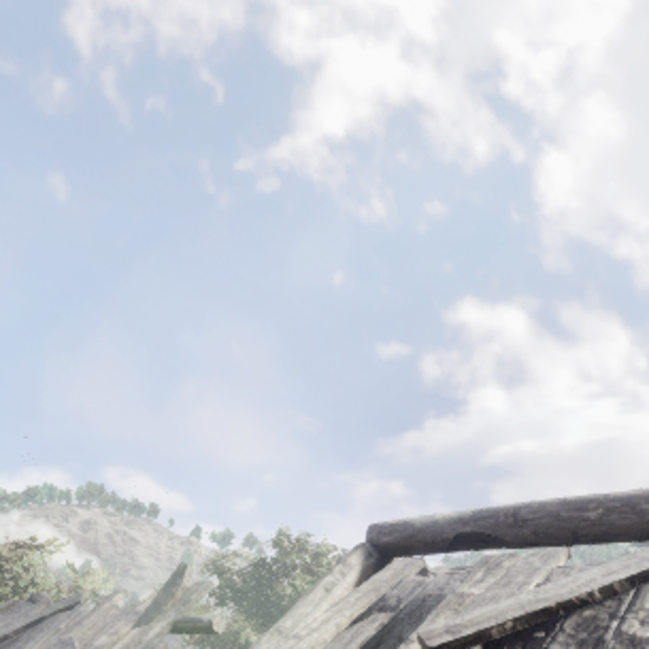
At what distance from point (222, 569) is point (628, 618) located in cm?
2582

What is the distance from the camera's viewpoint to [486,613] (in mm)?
4972

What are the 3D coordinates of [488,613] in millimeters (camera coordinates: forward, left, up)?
(4965, -1190, -2163)

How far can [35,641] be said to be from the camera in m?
10.6

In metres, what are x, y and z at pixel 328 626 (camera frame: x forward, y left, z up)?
(5.95, -0.03, -2.73)

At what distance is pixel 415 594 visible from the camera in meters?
6.20

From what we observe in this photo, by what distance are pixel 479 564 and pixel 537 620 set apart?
151 centimetres

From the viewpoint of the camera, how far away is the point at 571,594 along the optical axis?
490cm

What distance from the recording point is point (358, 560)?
791 centimetres

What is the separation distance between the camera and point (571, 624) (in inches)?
186

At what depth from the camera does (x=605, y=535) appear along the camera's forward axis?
20.5 ft

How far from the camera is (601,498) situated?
635 cm

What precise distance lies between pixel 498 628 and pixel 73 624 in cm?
830

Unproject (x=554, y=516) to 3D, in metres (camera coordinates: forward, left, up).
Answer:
(6.60, -2.20, -1.90)

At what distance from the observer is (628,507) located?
611 centimetres
